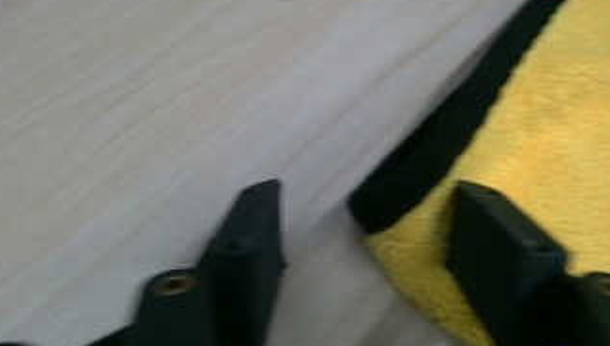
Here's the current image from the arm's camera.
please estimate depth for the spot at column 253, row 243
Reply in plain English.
Seen from the camera, the spot at column 253, row 243 lies at a depth of 0.072 m.
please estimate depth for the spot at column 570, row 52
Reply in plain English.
Seen from the camera, the spot at column 570, row 52 lies at a depth of 0.123 m.
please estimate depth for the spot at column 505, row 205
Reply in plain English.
Seen from the camera, the spot at column 505, row 205 lies at a depth of 0.078 m.
